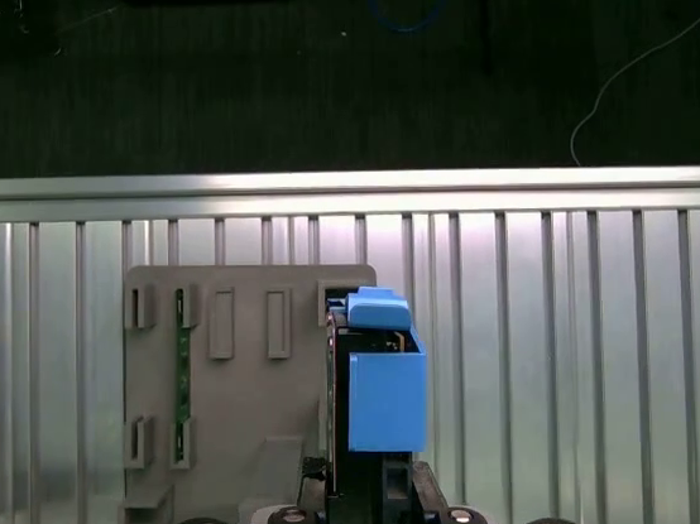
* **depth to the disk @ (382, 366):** 0.12 m
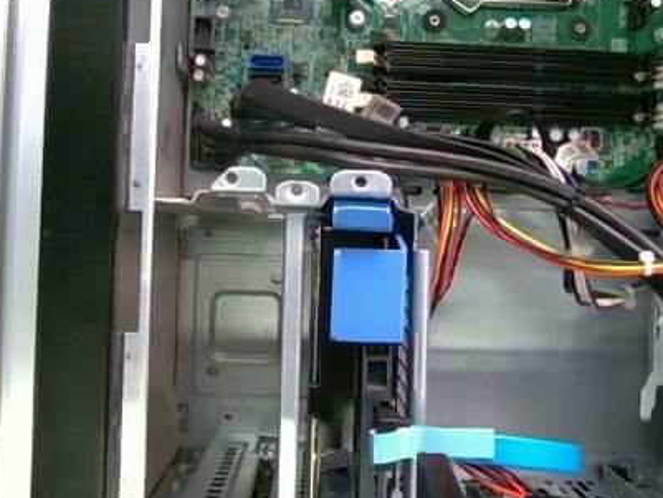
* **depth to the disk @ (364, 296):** 0.18 m
